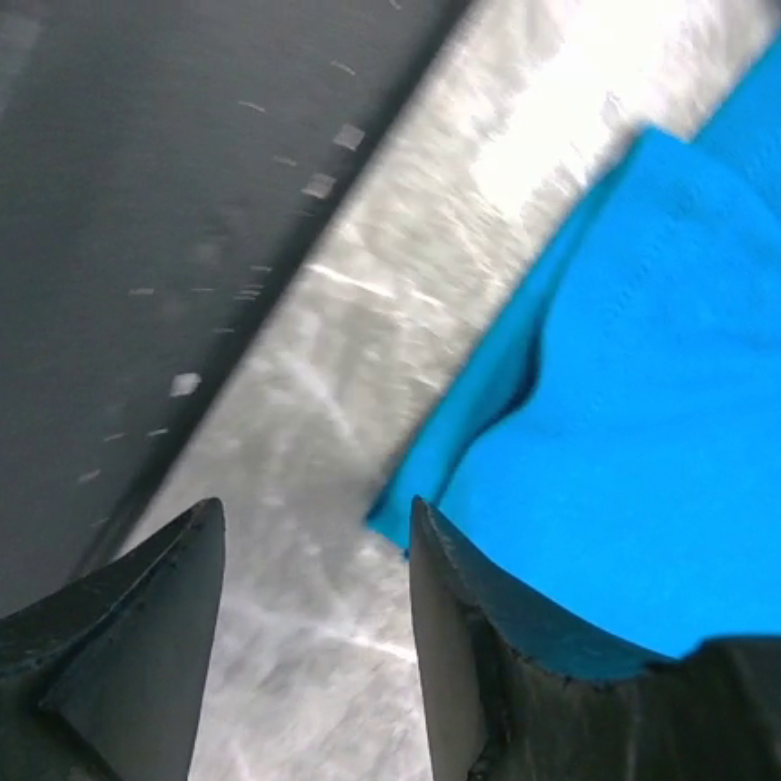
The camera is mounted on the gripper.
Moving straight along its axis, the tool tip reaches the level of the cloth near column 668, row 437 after 2.3 cm.
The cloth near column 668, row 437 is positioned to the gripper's right.
